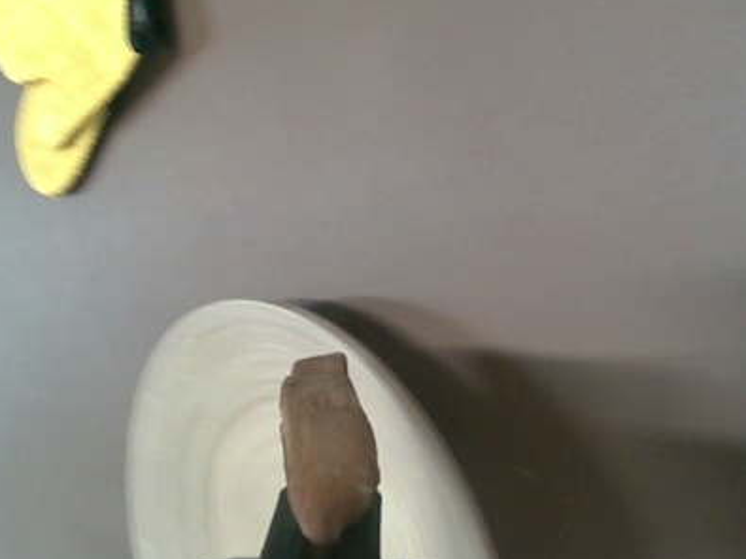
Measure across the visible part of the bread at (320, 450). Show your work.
Real span ~ 2.1 cm
Edge pixels: (281, 456), (375, 443)
Span in the image = sqrt((375 - 281)**2 + (456 - 443)**2) = 95 px
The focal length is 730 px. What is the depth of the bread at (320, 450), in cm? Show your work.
Depth = focal length * real span / span in the image = 730 * 2.1 / 95 = 16.1 cm
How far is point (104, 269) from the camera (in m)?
0.573
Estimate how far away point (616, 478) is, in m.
0.291
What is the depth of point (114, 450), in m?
0.587
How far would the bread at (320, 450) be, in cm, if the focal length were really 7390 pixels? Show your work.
Depth = focal length * real span / span in the image = 7390 * 2.1 / 95 = 163.4 cm
